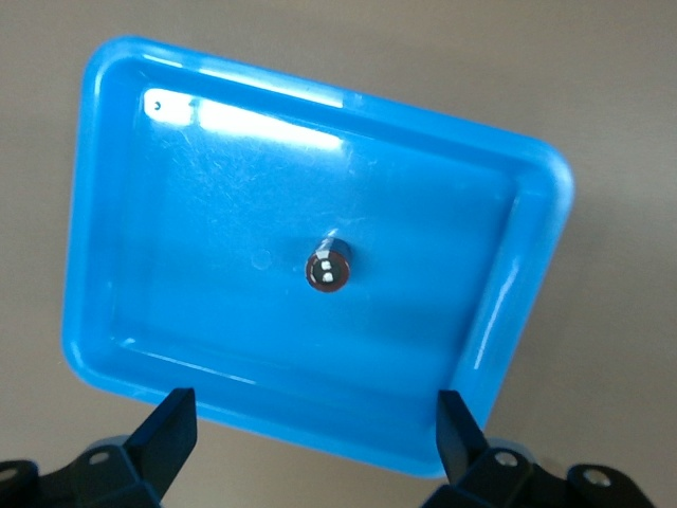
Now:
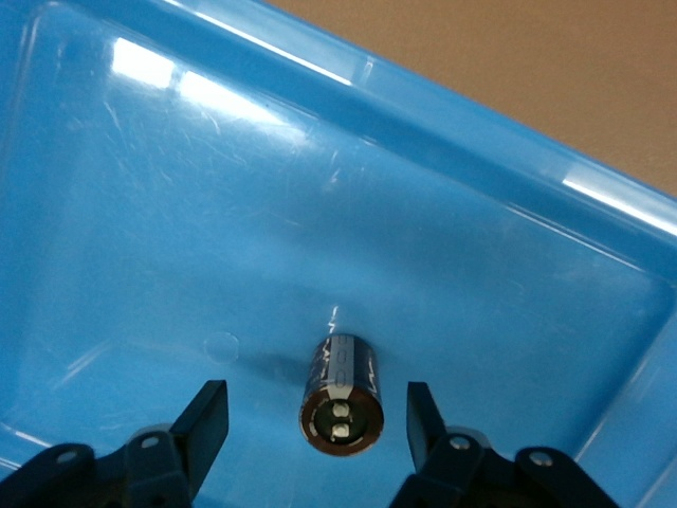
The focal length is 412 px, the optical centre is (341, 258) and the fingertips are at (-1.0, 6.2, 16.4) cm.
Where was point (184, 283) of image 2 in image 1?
[235, 223]
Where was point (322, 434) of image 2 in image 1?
[318, 281]
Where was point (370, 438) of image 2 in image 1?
[344, 279]
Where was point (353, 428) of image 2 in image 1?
[334, 275]
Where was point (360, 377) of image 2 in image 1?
[334, 247]
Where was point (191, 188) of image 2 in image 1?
[232, 169]
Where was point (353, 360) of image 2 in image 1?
[332, 242]
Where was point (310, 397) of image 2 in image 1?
[309, 261]
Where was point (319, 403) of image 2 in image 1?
[313, 262]
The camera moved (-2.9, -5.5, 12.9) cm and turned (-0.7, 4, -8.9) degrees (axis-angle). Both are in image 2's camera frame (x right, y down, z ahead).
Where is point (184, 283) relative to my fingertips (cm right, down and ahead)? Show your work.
Same point in image 1: (235, 223)
Lens distortion: small
Without the rotation = (235, 223) rotated by (0.7, -4, 8.9) degrees = (211, 199)
Parallax in y = 199 - 283 = -84 px
Pixels from centre = 199 - 258 = -59 px
Depth = (focal length × move down - pixels from centre × move ahead) / parallax = (412 × (-5.5) - (-59) × 12.9) / (-84) = (-2266 - (-761.1)) / (-84) = -1504.9 / (-84) = 17.9 cm
Right of the camera = (x - centre x) × depth / focal length = (184 - 341) × 17.9 / 412 = -6.8 cm
Down from the camera = (y - centre y) × depth / focal length = (283 - 258) × 17.9 / 412 = 1.1 cm
From the fingertips = (right, down, depth) - fingertips = (-6.8, 1.1, 17.9) - (-1.0, 6.2, 16.4) = (-5.8, -5.1, 1.5) cm
If I closed now, would that point be between the fingertips? no
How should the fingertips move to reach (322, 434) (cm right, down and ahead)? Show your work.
Same point in image 1: (318, 281)
Lens distortion: small
Without the rotation = (318, 281) rotated by (0.7, -4, 8.9) degrees = (286, 270)
Parallax in y = 270 - 434 = -164 px
Pixels from centre = 270 - 258 = 12 px
Depth = (focal length × move down - pixels from centre × move ahead) / parallax = (412 × (-5.5) - 12 × 12.9) / (-164) = (-2266 - 154.8) / (-164) = -2420.8 / (-164) = 14.8 cm
Right of the camera = (x - centre x) × depth / focal length = (322 - 341) × 14.8 / 412 = -0.7 cm
Down from the camera = (y - centre y) × depth / focal length = (434 - 258) × 14.8 / 412 = 6.3 cm
From the fingertips = (right, down, depth) - fingertips = (-0.7, 6.3, 14.8) - (-1.0, 6.2, 16.4) = (0.3, 0.1, -1.6) cm
If I closed now, would that point be between the fingertips? yes
